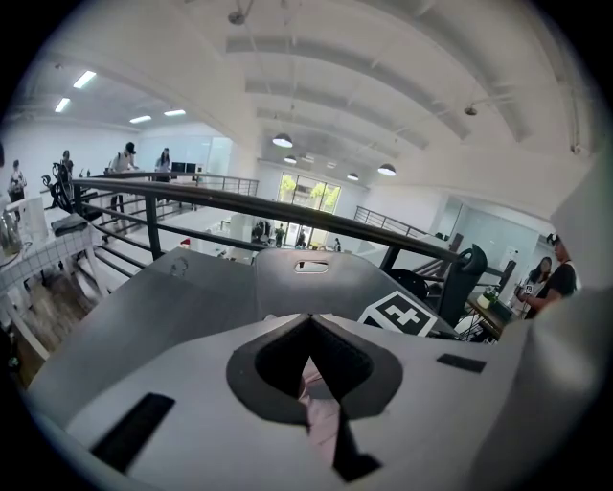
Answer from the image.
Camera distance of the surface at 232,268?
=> 0.56 metres.
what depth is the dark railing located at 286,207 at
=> 0.60 metres.
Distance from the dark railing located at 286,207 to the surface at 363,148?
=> 5.64 metres.
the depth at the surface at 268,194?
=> 6.04 metres.
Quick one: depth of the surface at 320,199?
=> 6.25 metres.
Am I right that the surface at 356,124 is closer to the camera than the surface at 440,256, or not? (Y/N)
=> N.
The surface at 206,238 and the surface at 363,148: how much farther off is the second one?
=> 3.93 metres.
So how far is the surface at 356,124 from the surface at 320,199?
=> 3.34 metres.
